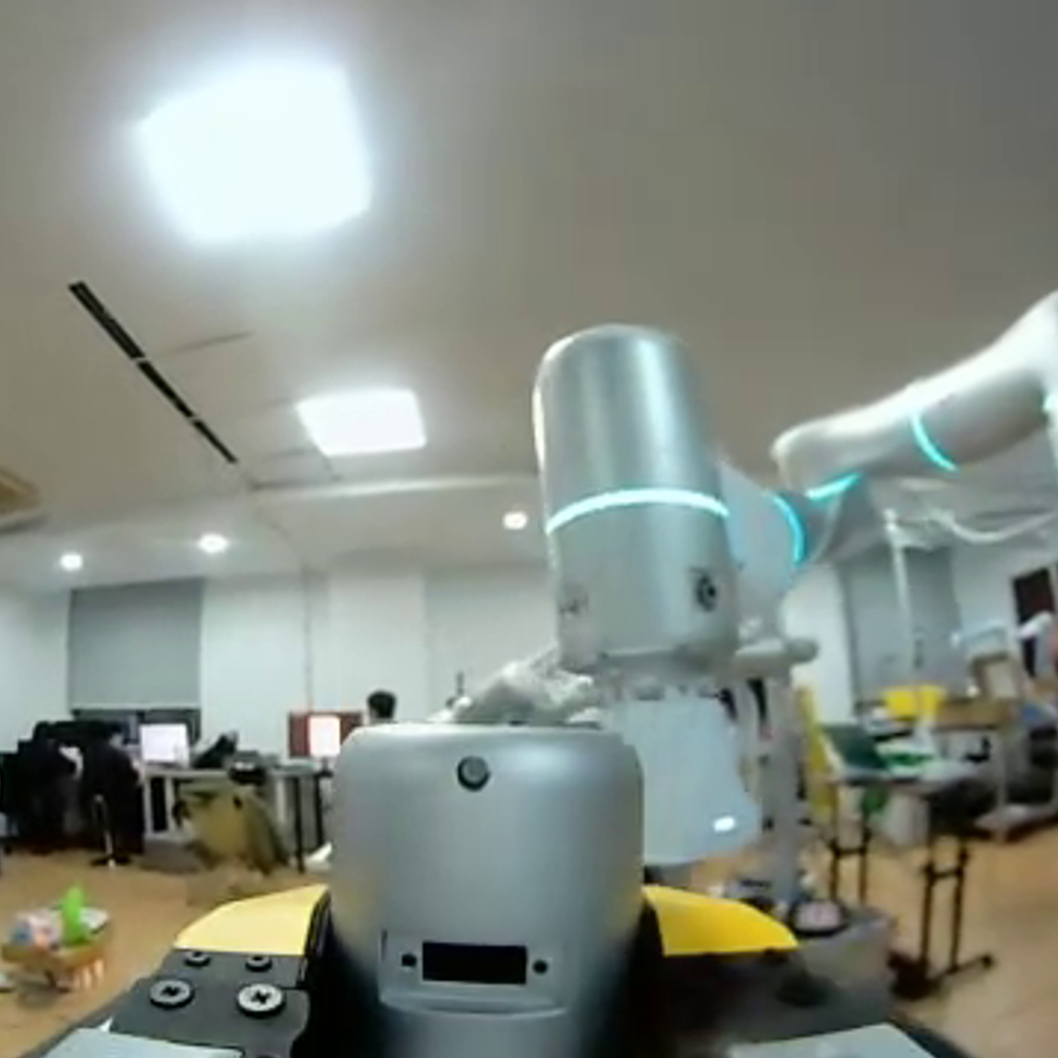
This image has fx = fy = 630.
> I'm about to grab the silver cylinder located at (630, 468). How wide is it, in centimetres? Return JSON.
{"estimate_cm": 9.2}
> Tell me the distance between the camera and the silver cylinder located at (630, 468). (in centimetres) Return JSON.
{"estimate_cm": 29.6}
